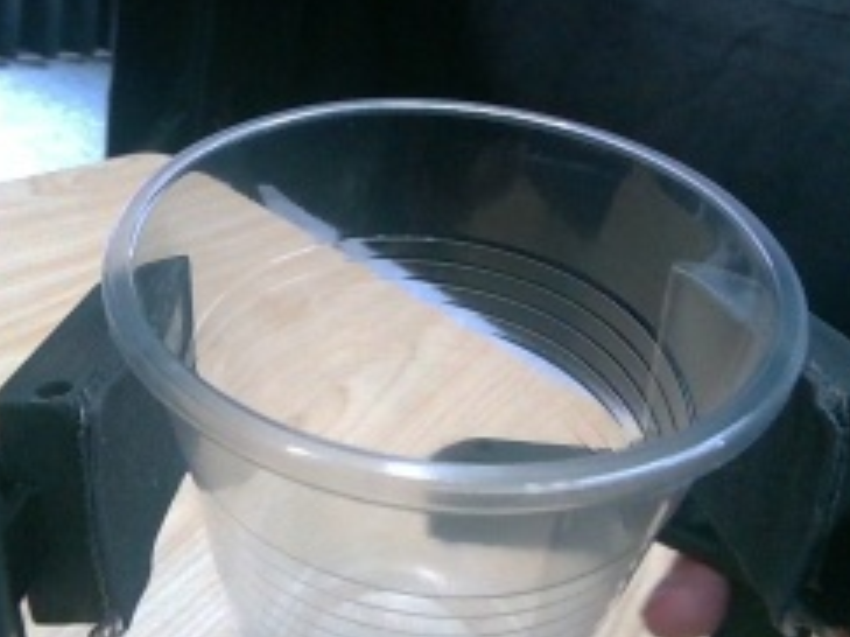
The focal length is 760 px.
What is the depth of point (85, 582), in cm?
7.6
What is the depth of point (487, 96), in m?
1.251
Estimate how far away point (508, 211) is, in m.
0.132
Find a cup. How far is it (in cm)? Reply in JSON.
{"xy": [414, 208], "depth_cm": 13.7}
